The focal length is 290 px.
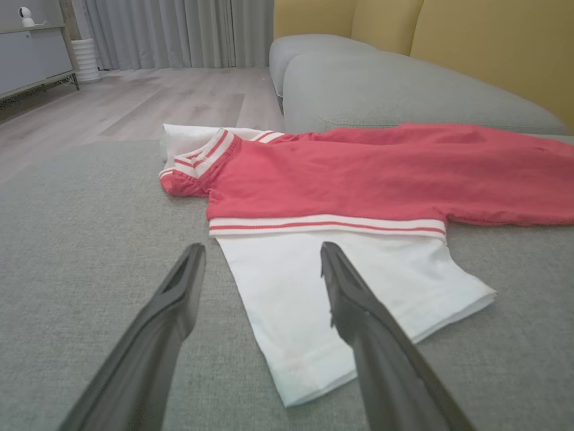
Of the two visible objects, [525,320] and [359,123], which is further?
[359,123]

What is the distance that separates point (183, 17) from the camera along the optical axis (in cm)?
303.7

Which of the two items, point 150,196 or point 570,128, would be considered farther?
point 570,128

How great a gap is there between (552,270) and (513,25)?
99.7 cm

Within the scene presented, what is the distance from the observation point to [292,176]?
0.249 m

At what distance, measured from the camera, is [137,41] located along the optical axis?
311.7cm

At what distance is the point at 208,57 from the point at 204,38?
19.5cm

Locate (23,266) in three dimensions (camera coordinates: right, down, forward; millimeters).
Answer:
(-187, 36, 185)

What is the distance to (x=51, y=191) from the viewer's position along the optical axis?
0.275m

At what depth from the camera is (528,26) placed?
807mm

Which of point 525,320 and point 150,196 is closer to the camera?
point 525,320

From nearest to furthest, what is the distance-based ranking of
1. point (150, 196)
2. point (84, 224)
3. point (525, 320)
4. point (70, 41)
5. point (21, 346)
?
1. point (21, 346)
2. point (525, 320)
3. point (84, 224)
4. point (150, 196)
5. point (70, 41)

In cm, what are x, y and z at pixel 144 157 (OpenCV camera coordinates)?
(-17.1, -7.1, 34.0)

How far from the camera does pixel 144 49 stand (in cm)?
316.4

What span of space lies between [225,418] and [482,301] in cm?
14.8

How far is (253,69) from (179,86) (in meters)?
0.980

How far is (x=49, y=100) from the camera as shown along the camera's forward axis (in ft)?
6.858

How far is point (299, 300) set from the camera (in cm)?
16.8

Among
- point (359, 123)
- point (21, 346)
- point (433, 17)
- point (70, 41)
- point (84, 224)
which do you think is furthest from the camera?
point (70, 41)

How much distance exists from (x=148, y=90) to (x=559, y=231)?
2685 mm

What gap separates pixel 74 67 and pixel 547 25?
2995mm

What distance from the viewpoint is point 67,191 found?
0.270 meters

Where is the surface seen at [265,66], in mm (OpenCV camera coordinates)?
(-240, -1663, 3297)
